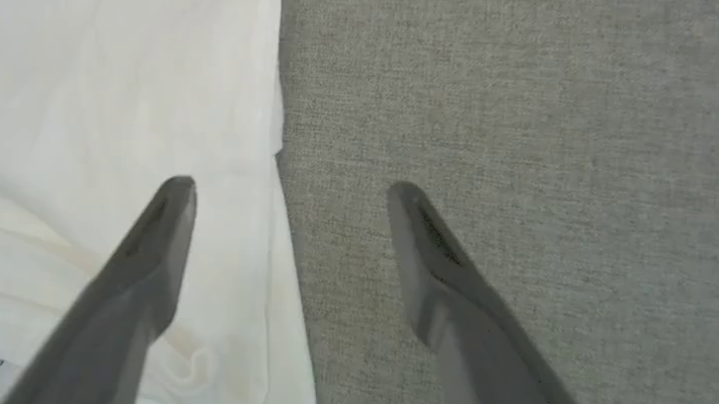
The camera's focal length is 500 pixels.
How far off is pixel (436, 118) from whoever took this picture?
A. 15.3 centimetres B. 26.9 centimetres
Answer: A.
Range to pixel (674, 24)?
A. 28.8 centimetres B. 14.9 centimetres C. 7.7 centimetres
Answer: B.
Estimate how far from the lens pixel (151, 5) is.
A. 2.9 centimetres B. 9.1 centimetres C. 5.1 centimetres D. 16.2 centimetres
Answer: D.
Need depth of pixel (669, 256) from the camera.
A. 7.5 centimetres B. 14.6 centimetres
Answer: B.
Where along the depth axis is pixel (378, 91), counting from the camera?
A. 15.5 centimetres B. 29.0 centimetres
Answer: A.
